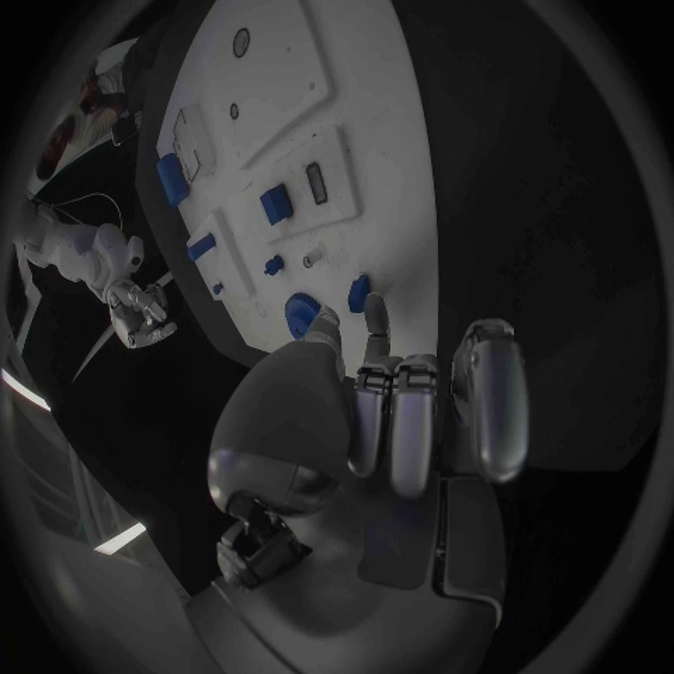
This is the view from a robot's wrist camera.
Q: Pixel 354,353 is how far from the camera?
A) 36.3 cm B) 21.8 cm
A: B)
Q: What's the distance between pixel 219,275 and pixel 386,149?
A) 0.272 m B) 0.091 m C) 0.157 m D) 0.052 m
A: A)
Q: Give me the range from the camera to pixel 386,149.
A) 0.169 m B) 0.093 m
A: B)
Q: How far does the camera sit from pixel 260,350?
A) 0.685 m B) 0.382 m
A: B)
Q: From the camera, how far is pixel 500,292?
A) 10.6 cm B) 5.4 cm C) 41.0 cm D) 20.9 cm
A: A)
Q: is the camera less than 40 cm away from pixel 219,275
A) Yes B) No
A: A)
